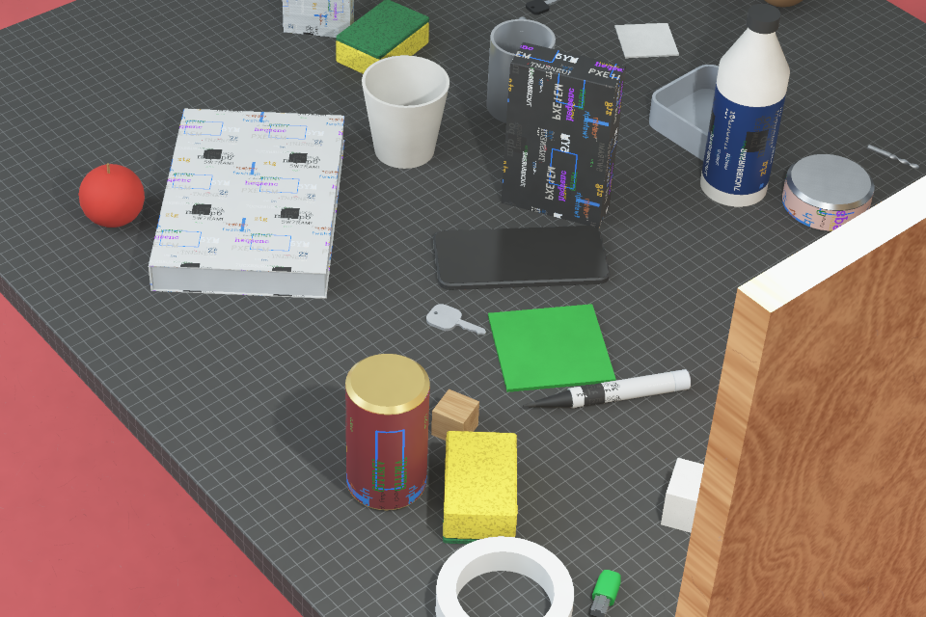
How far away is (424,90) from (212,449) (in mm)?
475

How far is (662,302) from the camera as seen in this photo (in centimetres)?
167.6

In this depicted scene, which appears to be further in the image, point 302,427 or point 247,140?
point 247,140

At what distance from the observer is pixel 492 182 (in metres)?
1.79

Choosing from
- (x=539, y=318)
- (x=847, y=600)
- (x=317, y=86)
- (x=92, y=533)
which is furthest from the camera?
(x=92, y=533)

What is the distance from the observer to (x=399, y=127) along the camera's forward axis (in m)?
1.76

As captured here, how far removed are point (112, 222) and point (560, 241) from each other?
0.42 metres

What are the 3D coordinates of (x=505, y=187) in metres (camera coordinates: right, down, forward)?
(0.041, -0.117, 1.755)

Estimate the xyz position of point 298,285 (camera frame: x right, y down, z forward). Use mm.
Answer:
(-150, -21, 1656)

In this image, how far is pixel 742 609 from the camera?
3.187 feet

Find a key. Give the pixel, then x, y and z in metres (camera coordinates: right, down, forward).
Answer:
[449, 319], at (-0.012, 0.010, 1.645)

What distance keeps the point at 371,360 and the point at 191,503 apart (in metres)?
0.92

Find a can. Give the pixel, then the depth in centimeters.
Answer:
[387, 431], 141.3 centimeters

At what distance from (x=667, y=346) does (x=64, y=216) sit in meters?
0.59

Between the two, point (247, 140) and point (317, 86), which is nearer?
point (247, 140)

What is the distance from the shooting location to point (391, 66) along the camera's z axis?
70.83 inches

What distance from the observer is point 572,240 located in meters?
1.72

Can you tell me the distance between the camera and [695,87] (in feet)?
6.26

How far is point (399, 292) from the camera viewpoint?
167.3 centimetres
